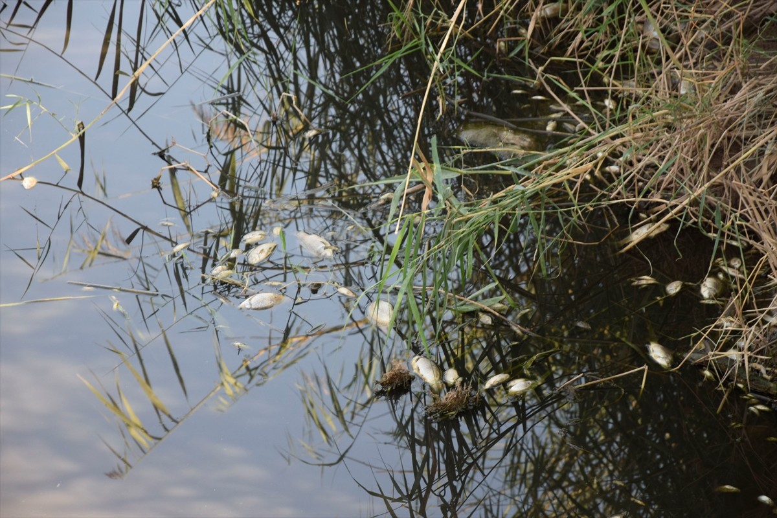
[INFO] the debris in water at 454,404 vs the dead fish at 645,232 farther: dead fish
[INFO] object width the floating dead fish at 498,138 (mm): 85
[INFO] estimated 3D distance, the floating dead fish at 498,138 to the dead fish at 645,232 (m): 0.626
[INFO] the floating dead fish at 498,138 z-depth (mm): 3310
